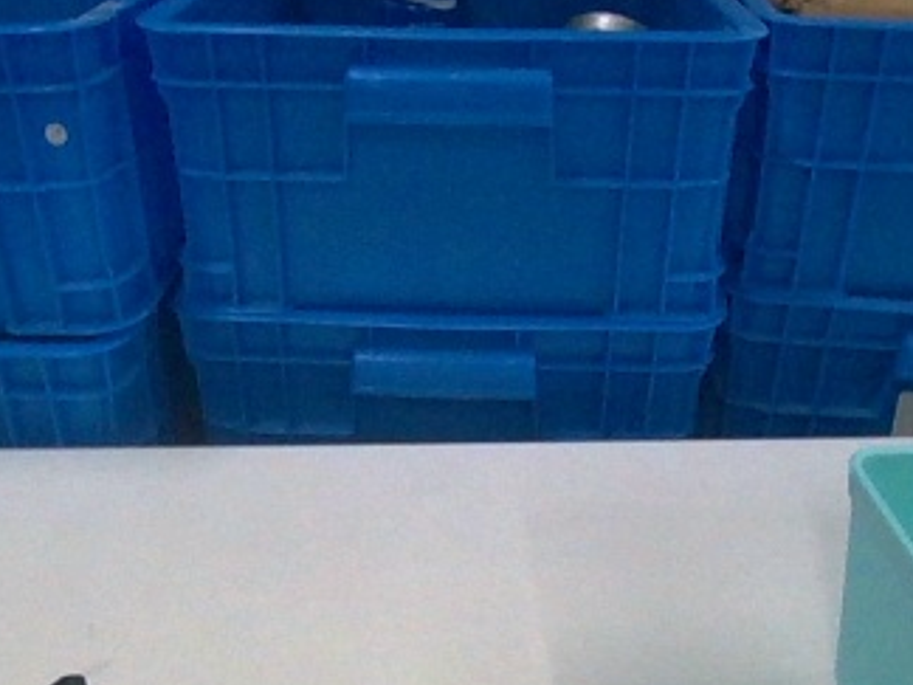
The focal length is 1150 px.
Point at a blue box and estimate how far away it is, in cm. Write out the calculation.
Position in the image: (522, 164)
Opposite edges: (170, 118), (734, 118)
Span in the image = 734 - 170 = 564 px
Actual span: about 28.9 cm
Distance = focal length * actual span / span in the image = 1150 * 28.9 / 564 = 58.9 cm
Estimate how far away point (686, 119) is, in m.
0.583
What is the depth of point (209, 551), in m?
0.535
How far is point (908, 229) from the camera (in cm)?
65.0
